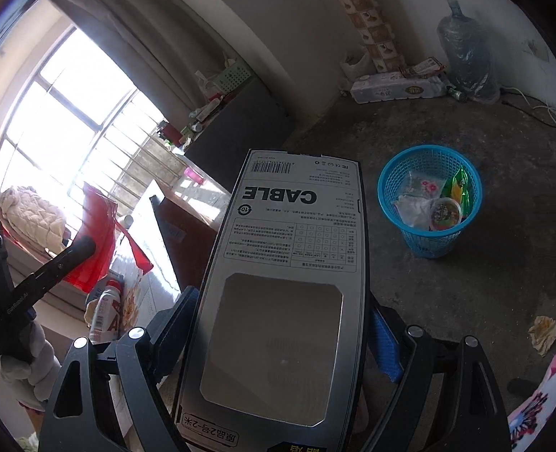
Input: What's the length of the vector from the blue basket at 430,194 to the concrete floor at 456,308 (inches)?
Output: 11.6 in
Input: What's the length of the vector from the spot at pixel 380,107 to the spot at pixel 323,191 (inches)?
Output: 42.7 in
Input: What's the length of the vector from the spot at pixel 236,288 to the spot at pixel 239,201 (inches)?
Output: 2.0 in
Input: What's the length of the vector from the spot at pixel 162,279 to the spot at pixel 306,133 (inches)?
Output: 43.6 in
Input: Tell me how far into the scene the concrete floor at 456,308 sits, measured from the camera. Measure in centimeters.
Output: 39.2 cm
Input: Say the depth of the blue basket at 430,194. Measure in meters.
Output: 0.420 m
